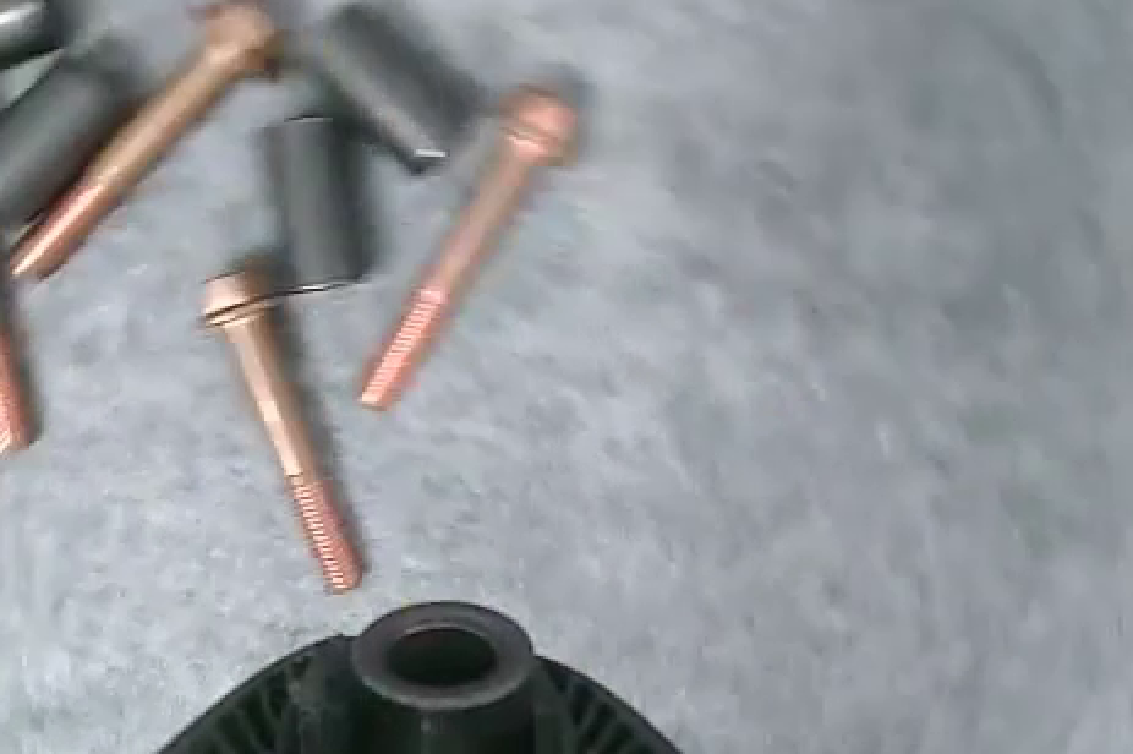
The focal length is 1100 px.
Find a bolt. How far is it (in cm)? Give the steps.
Pixel: (537, 118)
Edge pixels: (420, 361), (555, 94)
Apparent size = sqrt((555 - 420)^2 + (361 - 94)^2) = 299 px
True size ≈ 6.3 cm
Distance from the camera = focal length * true size / apparent size = 1100 * 6.3 / 299 = 23.2 cm
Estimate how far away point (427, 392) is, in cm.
25.2
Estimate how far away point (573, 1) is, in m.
0.236
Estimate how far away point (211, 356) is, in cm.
25.2
